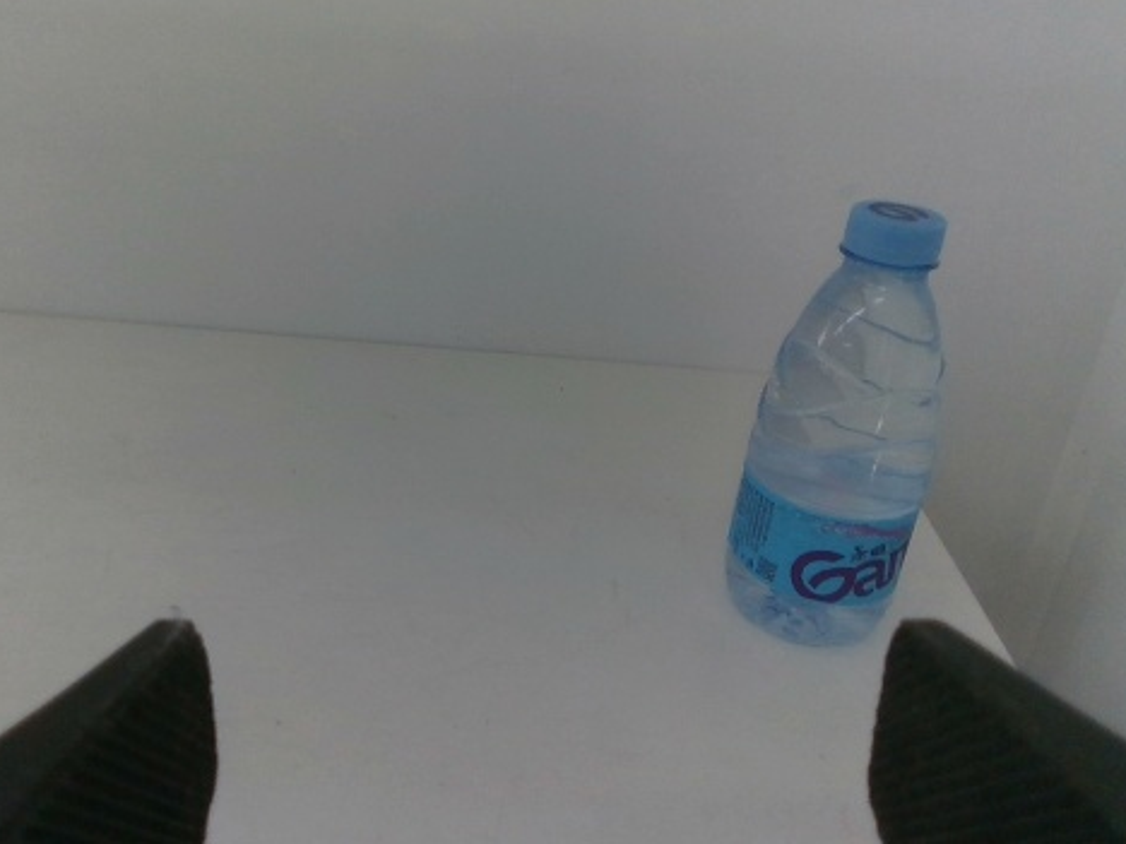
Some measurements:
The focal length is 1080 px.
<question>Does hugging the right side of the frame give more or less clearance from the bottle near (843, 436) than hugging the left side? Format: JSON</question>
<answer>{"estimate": "less"}</answer>
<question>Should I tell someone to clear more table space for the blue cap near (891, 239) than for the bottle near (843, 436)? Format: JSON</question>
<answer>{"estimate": "no"}</answer>
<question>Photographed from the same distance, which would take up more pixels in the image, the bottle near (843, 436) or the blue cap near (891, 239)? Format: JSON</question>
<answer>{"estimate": "the bottle"}</answer>
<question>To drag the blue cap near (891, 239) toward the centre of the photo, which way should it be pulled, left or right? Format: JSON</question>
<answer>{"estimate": "left"}</answer>
